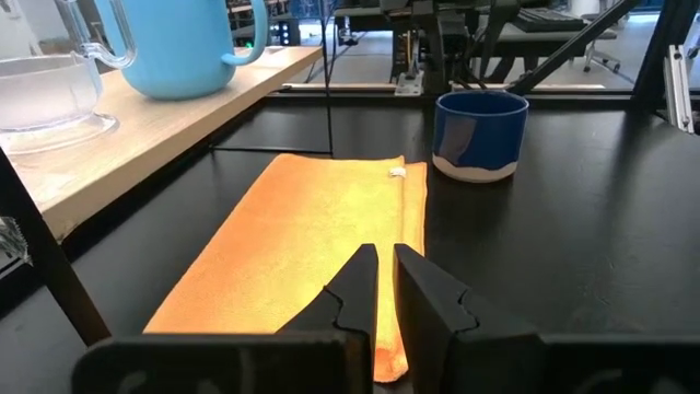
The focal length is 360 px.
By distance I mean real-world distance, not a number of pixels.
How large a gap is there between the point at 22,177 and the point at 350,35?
3.968 ft

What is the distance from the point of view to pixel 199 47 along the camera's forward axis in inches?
9.55

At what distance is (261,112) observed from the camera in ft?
2.309

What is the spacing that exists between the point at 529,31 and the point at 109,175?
1179 millimetres

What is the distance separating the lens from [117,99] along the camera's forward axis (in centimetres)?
27.2

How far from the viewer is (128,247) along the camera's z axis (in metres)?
0.352

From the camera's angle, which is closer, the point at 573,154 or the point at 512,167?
the point at 512,167

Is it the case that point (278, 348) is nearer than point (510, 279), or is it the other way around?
point (278, 348)

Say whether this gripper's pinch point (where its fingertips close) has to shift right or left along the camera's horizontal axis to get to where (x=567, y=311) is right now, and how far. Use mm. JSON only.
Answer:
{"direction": "right", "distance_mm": 148}

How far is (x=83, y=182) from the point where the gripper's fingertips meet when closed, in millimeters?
138

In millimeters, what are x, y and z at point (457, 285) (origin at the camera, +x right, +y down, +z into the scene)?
(23, 18, 77)

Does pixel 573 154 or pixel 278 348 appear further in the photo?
pixel 573 154

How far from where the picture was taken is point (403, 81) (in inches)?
30.45

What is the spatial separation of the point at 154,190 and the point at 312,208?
0.222m

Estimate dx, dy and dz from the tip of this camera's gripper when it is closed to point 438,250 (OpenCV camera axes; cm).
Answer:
(6.8, 2.6, 21.6)

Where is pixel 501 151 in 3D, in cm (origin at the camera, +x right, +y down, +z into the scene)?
(17.0, -5.6, 40.5)

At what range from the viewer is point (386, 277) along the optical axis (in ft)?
0.928

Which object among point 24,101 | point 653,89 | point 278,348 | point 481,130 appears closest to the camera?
point 278,348

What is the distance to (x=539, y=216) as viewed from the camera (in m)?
0.361

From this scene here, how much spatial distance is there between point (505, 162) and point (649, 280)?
0.597 ft

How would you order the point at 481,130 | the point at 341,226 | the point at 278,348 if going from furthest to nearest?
1. the point at 481,130
2. the point at 341,226
3. the point at 278,348

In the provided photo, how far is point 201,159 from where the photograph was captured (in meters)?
0.527

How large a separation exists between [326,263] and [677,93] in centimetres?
64.2

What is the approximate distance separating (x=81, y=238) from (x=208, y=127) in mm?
252

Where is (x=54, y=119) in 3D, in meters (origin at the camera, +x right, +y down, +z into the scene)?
(-0.158, -0.043, 0.185)

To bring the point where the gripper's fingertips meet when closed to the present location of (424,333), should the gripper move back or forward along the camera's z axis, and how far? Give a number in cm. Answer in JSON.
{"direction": "back", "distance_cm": 3.5}

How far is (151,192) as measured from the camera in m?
0.448
